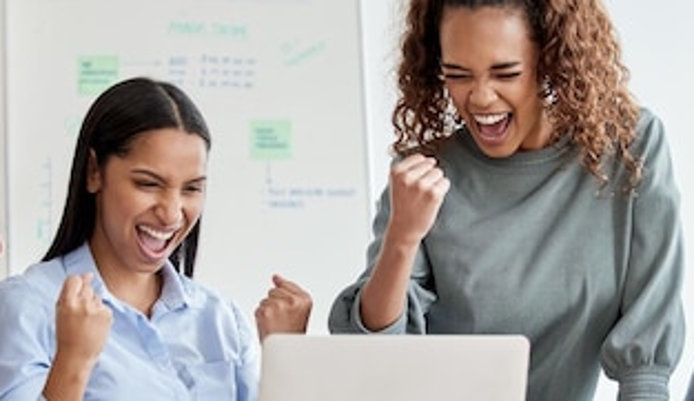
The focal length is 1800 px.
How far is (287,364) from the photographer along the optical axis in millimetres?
1948

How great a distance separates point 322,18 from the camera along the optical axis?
13.7ft

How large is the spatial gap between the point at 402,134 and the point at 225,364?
0.46 meters

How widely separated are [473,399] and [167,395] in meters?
0.59

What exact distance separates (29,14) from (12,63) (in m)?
0.12

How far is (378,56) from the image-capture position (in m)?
4.22

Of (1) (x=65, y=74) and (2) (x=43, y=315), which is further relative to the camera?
(1) (x=65, y=74)

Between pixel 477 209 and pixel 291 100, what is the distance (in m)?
1.61

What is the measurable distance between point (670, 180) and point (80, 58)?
1.85 metres

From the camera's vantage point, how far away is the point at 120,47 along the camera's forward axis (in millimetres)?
4069

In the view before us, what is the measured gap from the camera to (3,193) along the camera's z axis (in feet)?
13.2

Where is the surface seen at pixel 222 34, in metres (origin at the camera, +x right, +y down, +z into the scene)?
(-0.28, -0.38, 4.11)

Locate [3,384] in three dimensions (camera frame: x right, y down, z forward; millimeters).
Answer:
(-453, 243, 2374)

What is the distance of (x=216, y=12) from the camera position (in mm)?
4111

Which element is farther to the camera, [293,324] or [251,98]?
[251,98]

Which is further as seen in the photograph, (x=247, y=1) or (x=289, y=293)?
(x=247, y=1)

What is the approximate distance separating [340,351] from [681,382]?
2538 millimetres

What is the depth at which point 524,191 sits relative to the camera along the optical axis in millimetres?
2572

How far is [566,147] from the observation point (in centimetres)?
257

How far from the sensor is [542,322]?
2.52m

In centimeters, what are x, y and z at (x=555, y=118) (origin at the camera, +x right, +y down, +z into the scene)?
(30, -12, 257)
